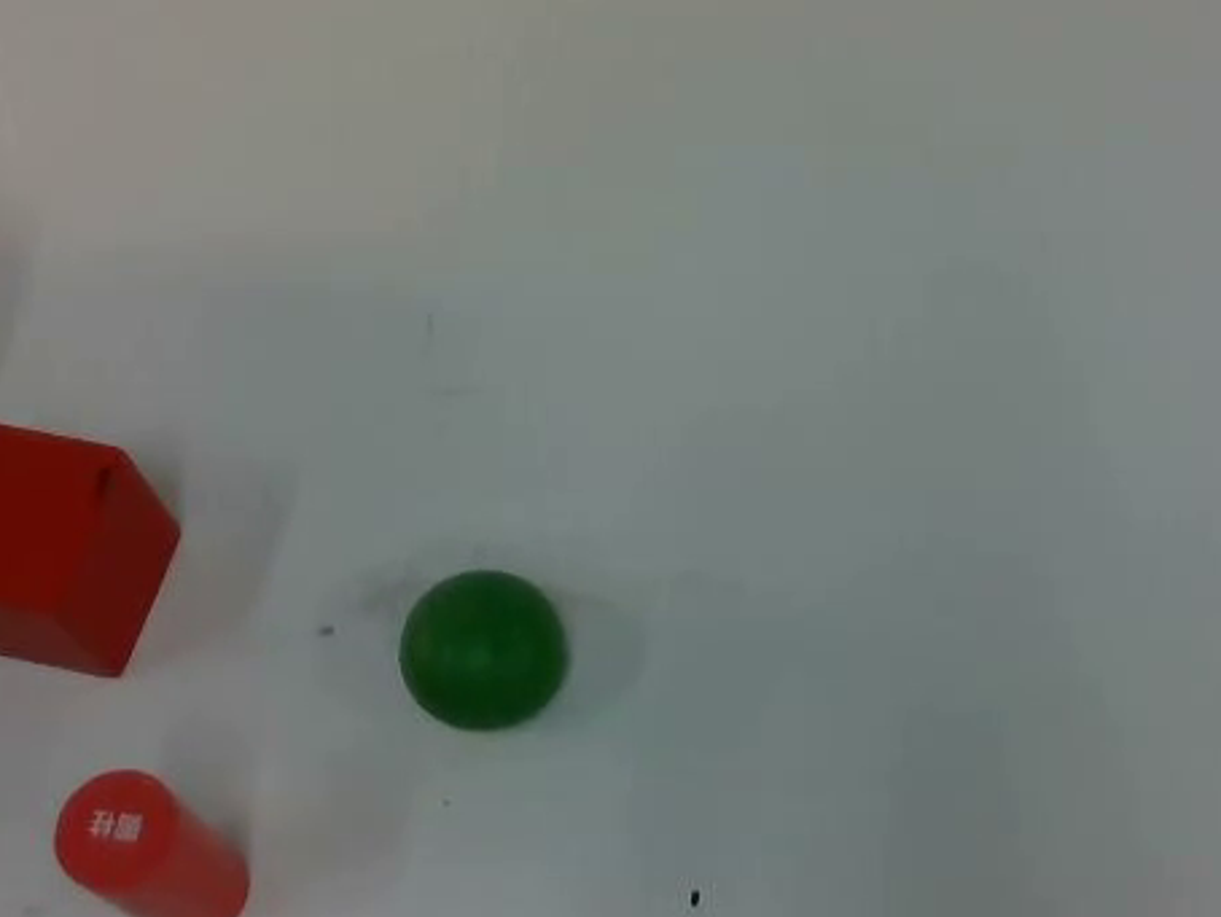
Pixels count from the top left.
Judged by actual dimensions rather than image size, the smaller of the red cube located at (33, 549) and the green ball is the green ball.
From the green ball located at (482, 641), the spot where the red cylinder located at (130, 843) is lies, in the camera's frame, 7.5 cm to the left, 4.6 cm down and 4.3 cm back.
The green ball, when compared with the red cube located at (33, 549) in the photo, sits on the right.
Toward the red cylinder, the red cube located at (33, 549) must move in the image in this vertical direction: down.
